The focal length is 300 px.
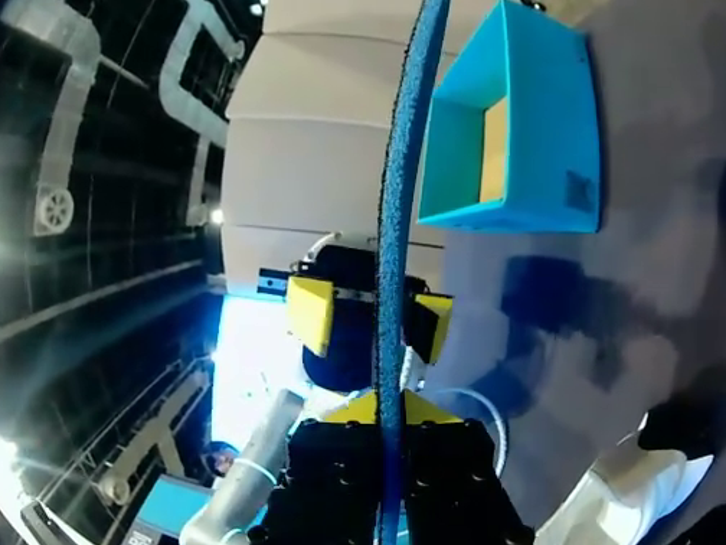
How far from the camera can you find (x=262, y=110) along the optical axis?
1.525 m

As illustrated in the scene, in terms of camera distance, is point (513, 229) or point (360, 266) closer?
point (360, 266)

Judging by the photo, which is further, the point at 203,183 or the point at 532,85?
the point at 203,183

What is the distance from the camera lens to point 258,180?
1716mm

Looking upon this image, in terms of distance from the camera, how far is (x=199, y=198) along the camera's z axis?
4491 mm

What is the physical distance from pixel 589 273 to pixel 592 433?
7.56 inches

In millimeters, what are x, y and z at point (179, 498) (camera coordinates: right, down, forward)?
(-1718, 1969, 1768)

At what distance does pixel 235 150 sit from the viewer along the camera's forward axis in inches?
64.80

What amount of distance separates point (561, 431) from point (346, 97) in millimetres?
1809

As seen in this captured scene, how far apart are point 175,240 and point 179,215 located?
0.386 metres

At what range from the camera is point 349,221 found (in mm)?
1812

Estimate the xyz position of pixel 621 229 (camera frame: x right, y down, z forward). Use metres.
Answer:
(0.277, -0.049, 0.237)

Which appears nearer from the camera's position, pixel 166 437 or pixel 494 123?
pixel 494 123

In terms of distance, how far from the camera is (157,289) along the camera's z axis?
3.836 metres

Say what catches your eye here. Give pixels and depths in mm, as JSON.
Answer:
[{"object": "insole", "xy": [395, 214], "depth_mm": 76}]

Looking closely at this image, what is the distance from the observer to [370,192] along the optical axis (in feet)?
5.712

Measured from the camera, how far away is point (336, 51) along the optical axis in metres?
1.601

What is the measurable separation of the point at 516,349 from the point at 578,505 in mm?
303
